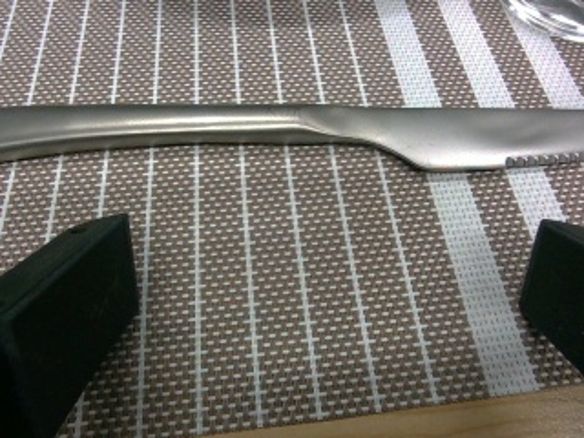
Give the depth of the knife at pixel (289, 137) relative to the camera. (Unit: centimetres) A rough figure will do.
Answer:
Approx. 11 cm.
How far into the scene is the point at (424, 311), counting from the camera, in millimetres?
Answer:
Approx. 96 mm.
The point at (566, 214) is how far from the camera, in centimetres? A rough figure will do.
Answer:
Approx. 11 cm.
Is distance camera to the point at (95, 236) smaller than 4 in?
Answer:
Yes.
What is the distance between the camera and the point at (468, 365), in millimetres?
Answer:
Approx. 91 mm.
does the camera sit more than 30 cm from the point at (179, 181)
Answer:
No.
